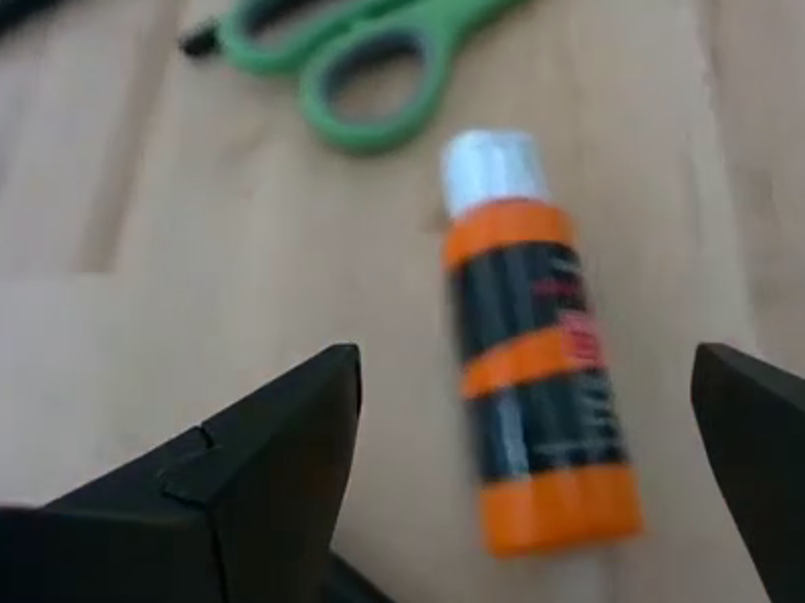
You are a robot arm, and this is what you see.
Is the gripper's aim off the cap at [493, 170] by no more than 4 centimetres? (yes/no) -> Yes.
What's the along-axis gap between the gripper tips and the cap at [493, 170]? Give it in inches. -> Approx. 2.4 inches.
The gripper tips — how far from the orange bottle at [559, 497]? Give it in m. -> Approx. 0.031 metres.
